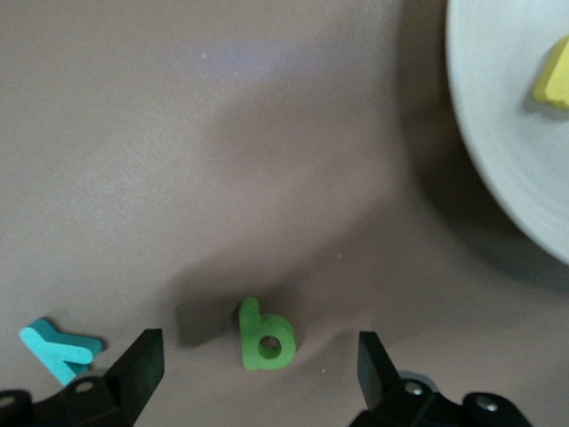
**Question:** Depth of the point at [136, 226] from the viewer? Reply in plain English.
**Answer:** The distance between the lens and the point at [136, 226] is 14.8cm.

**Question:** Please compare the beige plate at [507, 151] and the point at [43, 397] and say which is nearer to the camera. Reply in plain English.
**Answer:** Of the point at [43, 397] and the beige plate at [507, 151], the one nearer the lens is the beige plate at [507, 151].

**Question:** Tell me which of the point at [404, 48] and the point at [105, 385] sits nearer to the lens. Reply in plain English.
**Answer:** Of the point at [404, 48] and the point at [105, 385], the one in front from the camera's view is the point at [105, 385].

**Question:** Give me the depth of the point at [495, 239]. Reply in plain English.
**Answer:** The camera is separated from the point at [495, 239] by 14.8cm.

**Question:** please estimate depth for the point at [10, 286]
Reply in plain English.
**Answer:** From the viewpoint of this photo, the point at [10, 286] is 15.4cm away.

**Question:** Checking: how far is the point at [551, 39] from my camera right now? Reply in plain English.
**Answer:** The distance from the camera to the point at [551, 39] is 12.7cm.

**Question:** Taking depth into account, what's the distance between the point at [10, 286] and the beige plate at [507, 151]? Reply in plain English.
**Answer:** The estimated distance from the beige plate at [507, 151] to the point at [10, 286] is 21.8cm.

